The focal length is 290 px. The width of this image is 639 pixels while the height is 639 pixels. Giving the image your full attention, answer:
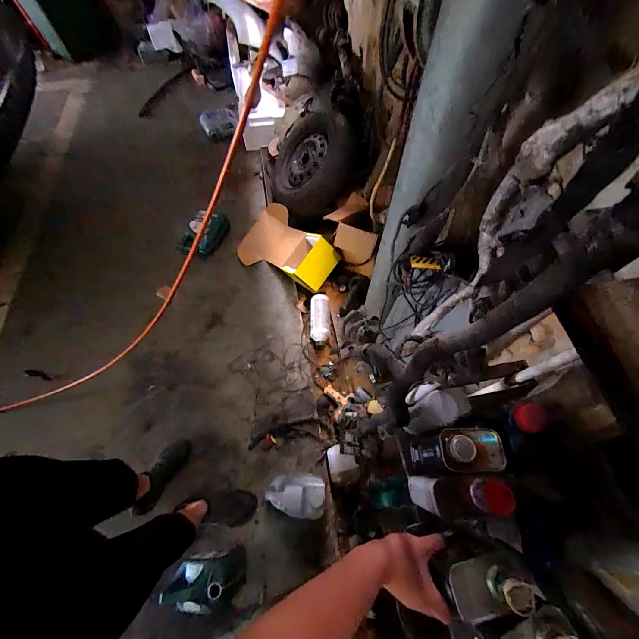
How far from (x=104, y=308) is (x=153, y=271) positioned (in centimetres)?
38.4

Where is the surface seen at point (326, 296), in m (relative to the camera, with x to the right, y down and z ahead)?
(0.033, -0.115, 1.450)

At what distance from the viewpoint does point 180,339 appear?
1475 mm

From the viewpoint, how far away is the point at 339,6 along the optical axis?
5.369 ft

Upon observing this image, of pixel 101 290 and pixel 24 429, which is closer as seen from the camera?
pixel 24 429

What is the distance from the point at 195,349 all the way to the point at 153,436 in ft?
1.358

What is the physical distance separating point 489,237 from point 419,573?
1.528 feet

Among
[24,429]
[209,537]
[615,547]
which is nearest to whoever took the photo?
[615,547]

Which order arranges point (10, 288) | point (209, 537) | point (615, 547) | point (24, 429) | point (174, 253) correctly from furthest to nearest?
point (174, 253), point (10, 288), point (24, 429), point (209, 537), point (615, 547)

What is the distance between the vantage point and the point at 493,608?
1.255 feet

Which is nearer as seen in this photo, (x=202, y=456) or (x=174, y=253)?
(x=202, y=456)

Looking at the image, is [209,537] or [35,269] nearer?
[209,537]

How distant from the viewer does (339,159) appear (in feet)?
4.728

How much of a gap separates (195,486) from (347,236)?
122.0cm

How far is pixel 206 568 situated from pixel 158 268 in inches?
70.44

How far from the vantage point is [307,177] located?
1.500 m

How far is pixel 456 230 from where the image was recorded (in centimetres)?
71.7

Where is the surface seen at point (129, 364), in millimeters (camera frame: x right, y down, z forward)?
(-928, 223, 1427)

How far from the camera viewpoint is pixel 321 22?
1.790 m

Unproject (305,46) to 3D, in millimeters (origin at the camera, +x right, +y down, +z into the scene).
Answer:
(-83, -1610, 1717)

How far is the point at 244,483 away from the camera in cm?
115.2

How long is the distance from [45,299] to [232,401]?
136.0cm

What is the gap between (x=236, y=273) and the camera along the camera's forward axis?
164.7 centimetres
